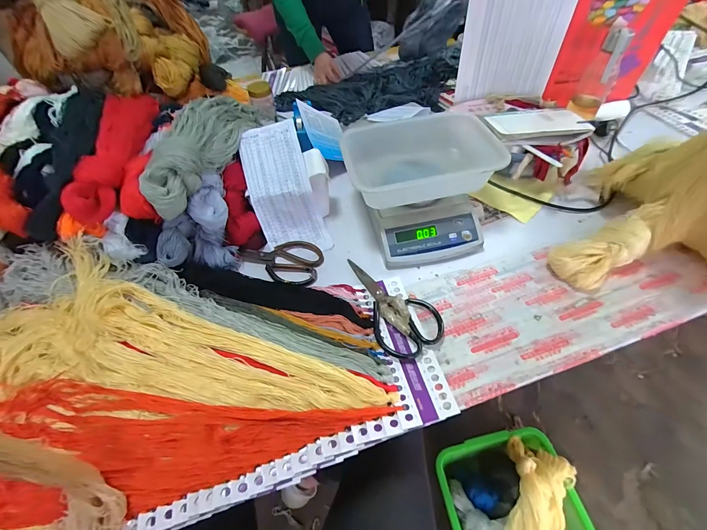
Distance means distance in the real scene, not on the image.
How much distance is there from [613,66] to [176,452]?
3.356ft

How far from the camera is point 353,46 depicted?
4.394ft

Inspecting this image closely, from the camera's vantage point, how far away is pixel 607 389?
3.588ft

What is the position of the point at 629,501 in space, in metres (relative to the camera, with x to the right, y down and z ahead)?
(0.760, 0.651, 0.880)

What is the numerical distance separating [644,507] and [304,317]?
3.636 feet

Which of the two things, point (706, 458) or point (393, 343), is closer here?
point (393, 343)

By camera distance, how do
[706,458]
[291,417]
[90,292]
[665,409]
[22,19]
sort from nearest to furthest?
1. [291,417]
2. [90,292]
3. [22,19]
4. [706,458]
5. [665,409]

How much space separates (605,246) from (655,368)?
0.910 metres

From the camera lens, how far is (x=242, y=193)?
2.054 feet

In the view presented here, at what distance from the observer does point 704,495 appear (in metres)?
0.858

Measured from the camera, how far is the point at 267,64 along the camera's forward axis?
2226mm

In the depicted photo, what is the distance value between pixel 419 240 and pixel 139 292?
473 mm

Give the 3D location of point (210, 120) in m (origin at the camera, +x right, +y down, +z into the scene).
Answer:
(-0.268, -0.271, 0.599)

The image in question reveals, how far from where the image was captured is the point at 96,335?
0.445m

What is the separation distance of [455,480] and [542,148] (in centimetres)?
84.4

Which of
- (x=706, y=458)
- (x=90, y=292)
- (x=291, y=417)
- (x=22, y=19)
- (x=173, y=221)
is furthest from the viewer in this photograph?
(x=706, y=458)

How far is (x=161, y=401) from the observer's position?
16.33 inches

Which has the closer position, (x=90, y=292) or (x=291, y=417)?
(x=291, y=417)

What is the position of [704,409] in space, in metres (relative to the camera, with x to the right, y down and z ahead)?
(1.089, 0.449, 0.992)

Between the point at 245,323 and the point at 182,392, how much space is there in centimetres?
12.1

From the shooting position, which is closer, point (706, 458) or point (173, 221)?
point (173, 221)

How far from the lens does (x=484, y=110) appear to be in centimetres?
76.5

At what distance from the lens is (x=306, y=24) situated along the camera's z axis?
40.60 inches
